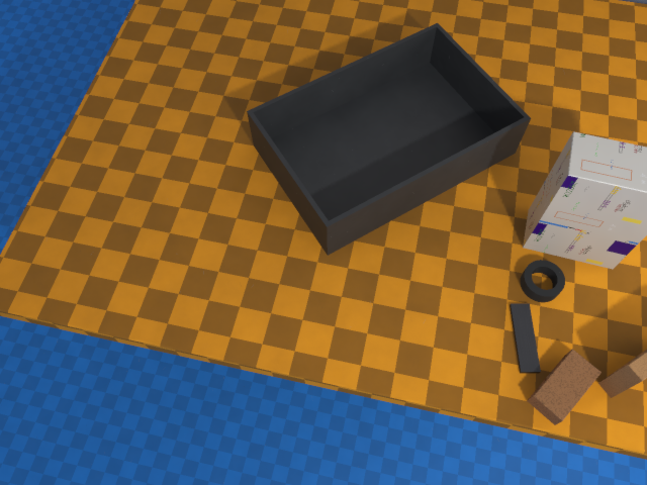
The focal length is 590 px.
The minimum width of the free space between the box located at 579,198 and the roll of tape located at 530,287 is 2.1 cm.
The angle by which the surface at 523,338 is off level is 0 deg.
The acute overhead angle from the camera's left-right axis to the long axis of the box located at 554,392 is 45 deg.
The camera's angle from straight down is 28 deg.
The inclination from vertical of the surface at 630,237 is 0 deg.
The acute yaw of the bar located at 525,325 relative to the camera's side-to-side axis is 90 deg.
